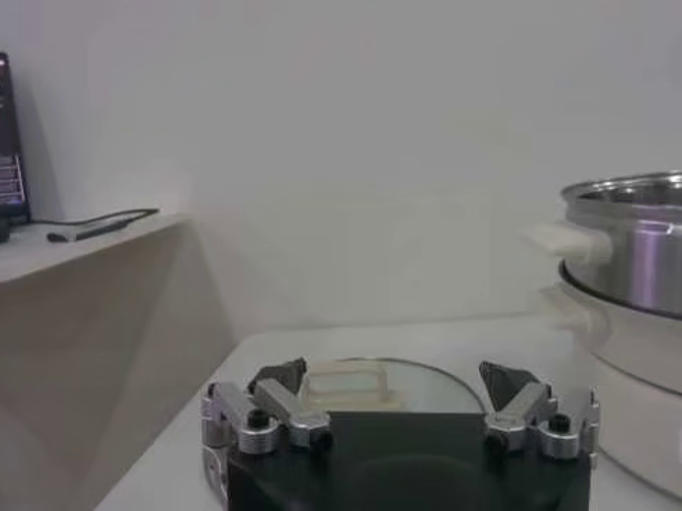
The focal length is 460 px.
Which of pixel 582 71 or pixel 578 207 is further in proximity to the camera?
pixel 582 71

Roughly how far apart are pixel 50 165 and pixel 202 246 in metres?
0.264

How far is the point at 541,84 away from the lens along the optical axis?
0.616 m

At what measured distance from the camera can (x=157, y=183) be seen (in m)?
0.727

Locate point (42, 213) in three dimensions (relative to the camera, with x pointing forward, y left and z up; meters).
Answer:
(0.763, 0.472, 0.067)

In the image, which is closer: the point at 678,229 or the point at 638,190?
the point at 678,229

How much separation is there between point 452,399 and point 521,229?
0.299 m

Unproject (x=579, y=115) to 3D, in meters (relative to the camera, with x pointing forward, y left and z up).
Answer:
(0.617, -0.337, 0.197)

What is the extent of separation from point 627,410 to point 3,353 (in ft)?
3.117

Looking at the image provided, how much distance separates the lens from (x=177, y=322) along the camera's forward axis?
0.776m

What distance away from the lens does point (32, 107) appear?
729 millimetres

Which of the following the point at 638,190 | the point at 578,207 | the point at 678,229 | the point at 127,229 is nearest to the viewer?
the point at 678,229

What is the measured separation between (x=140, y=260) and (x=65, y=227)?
0.132 m

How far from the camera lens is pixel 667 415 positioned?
0.293 meters

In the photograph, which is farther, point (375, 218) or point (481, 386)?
point (375, 218)

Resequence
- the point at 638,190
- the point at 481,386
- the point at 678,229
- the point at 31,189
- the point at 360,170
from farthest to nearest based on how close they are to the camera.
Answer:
the point at 31,189 > the point at 360,170 > the point at 481,386 > the point at 638,190 > the point at 678,229

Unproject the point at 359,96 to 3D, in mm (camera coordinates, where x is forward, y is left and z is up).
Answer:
(655, -27, 228)

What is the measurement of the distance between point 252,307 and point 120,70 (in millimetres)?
404

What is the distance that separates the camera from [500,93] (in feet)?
2.055

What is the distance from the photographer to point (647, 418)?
0.306m

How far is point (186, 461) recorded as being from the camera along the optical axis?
0.456 meters

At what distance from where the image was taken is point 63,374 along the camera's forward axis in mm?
830

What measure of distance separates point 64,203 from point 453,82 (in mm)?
628
